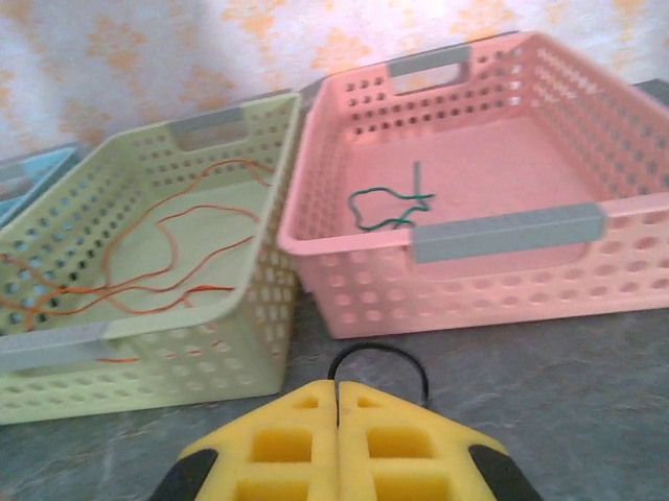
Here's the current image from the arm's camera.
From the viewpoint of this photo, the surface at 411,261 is 0.196 m away.
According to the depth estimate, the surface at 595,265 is 0.195 m from the camera.
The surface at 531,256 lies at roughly 0.193 m from the camera.
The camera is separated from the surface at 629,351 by 0.205 m.
